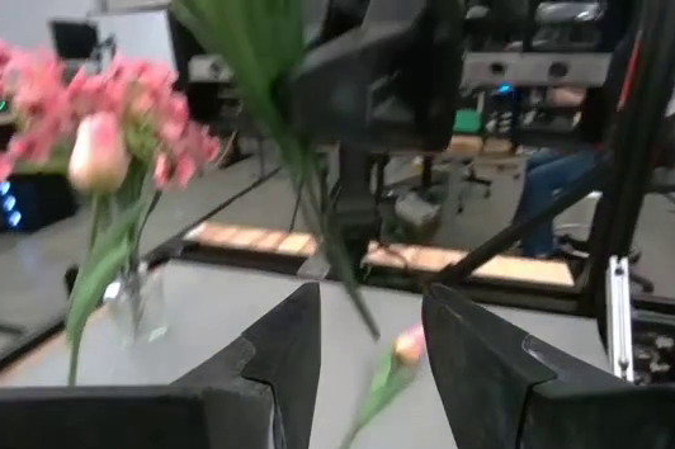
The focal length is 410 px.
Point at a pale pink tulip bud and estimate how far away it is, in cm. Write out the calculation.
Position in the image: (99, 159)
Edges: (93, 191), (109, 113)
Size in the image = sqrt((109 - 93)^2 + (191 - 113)^2) = 80 px
Physical size: about 5.4 cm
Depth = focal length * physical size / size in the image = 410 * 5.4 / 80 = 27.7 cm
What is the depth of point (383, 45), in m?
0.115
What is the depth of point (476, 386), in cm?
7.4
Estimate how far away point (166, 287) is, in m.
0.687
